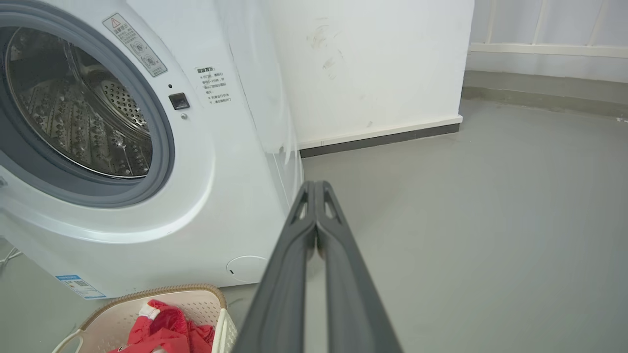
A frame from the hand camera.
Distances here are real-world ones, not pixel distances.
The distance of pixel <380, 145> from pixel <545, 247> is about 64.8 cm.
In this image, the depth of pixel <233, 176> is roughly 39.8 cm.
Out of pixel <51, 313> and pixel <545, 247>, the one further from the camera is pixel <51, 313>.
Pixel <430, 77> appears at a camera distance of 90.8 cm.
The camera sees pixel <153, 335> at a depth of 43.5 cm.
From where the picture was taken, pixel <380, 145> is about 106.6 cm away.
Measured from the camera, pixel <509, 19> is 115.7 cm away.
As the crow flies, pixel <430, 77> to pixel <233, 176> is 85.4 cm.
